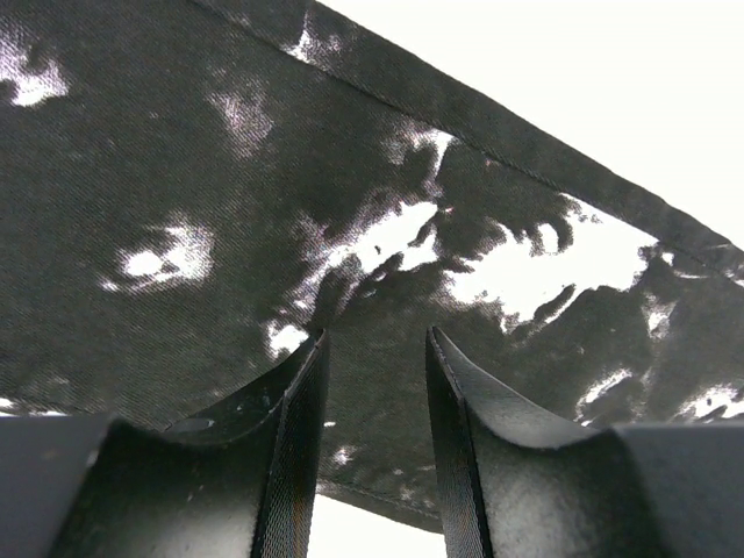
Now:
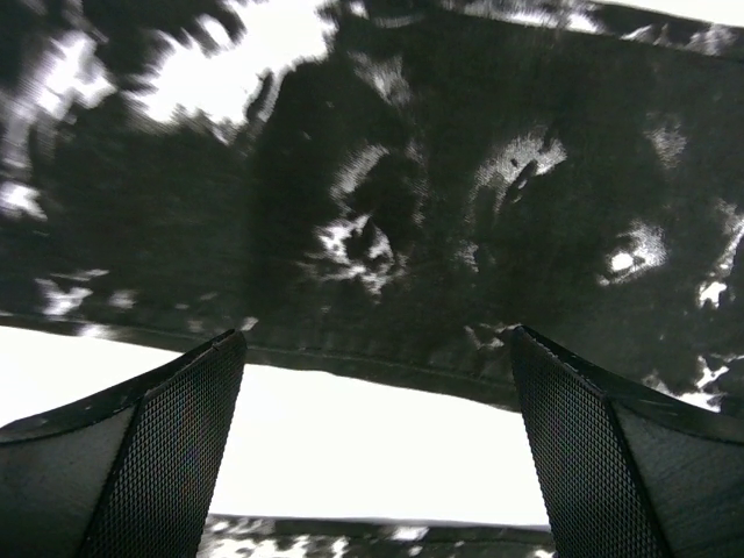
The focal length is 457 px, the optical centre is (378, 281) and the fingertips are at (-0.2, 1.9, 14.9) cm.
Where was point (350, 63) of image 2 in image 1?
[641, 298]
